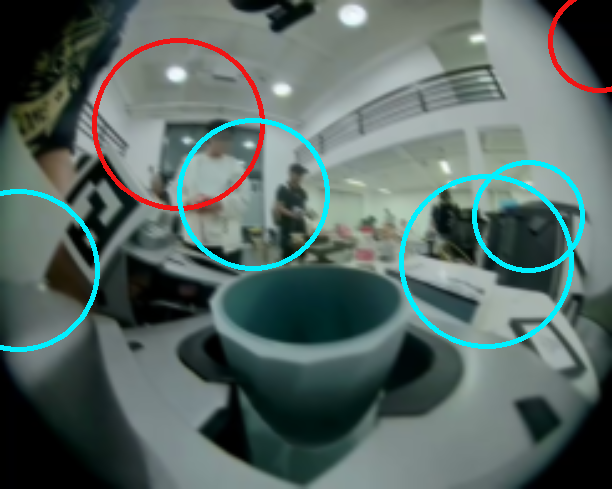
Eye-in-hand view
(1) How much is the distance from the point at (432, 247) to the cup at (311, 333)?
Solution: approximately 2.15 meters
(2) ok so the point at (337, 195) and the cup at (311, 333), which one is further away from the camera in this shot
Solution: the point at (337, 195)
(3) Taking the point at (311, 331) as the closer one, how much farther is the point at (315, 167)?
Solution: approximately 4.31 meters
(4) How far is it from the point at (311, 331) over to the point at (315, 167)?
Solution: approximately 4.99 meters
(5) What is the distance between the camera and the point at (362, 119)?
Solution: approximately 2.81 meters
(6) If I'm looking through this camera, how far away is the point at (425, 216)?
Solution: approximately 4.48 meters
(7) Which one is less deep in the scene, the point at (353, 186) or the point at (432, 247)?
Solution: the point at (432, 247)
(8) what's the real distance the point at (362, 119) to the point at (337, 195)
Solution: approximately 3.81 meters
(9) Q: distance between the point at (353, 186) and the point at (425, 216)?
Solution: approximately 3.40 meters
